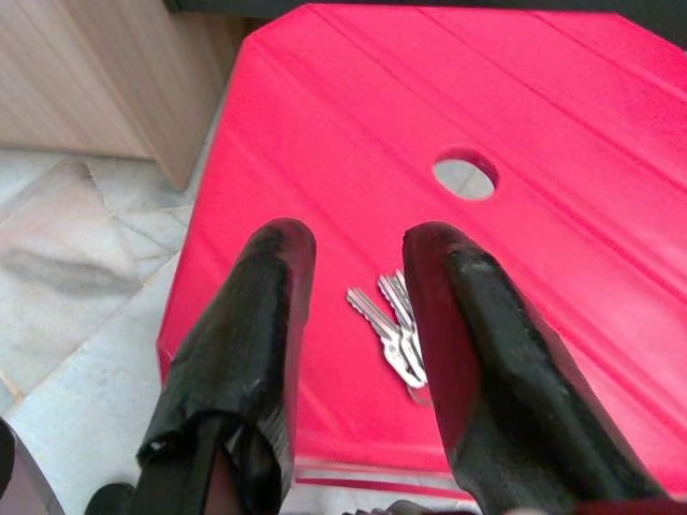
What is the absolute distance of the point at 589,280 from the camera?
195mm

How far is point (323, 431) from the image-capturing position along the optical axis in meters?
0.169

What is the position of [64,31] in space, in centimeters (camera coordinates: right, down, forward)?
(-31.2, -24.5, 48.0)

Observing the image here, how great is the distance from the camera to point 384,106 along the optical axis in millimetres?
248

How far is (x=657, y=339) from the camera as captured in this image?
180 millimetres

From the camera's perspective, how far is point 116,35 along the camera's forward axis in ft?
1.813

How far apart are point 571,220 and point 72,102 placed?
0.597m

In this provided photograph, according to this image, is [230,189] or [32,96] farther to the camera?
[32,96]

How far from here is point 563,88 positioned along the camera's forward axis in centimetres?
24.7

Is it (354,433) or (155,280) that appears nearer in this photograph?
(354,433)

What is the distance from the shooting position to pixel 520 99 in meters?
0.245

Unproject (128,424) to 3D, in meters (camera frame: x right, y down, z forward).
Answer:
(-0.284, 0.229, 0.563)

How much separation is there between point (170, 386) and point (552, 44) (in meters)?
0.289

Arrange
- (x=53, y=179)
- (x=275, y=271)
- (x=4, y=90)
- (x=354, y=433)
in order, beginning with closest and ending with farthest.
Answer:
(x=275, y=271)
(x=354, y=433)
(x=4, y=90)
(x=53, y=179)

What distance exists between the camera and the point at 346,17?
278 millimetres

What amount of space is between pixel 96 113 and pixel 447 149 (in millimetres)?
517

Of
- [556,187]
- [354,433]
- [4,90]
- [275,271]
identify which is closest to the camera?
[275,271]

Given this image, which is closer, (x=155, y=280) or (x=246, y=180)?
(x=246, y=180)

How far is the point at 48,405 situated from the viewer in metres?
0.577

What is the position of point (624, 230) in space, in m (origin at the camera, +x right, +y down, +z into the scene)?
(0.134, -0.010, 0.205)

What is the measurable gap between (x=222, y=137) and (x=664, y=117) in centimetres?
24.4

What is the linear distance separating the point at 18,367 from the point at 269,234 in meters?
0.704

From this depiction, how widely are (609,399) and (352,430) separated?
0.103 meters
